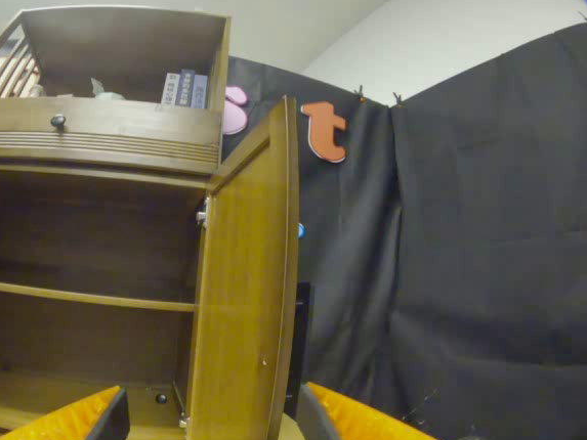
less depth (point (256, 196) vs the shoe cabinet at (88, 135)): point (256, 196)
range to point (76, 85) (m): 0.839
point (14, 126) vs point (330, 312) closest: point (14, 126)
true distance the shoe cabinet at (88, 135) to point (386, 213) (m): 1.002
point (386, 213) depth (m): 1.182
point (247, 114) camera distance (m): 1.085
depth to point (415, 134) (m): 1.253
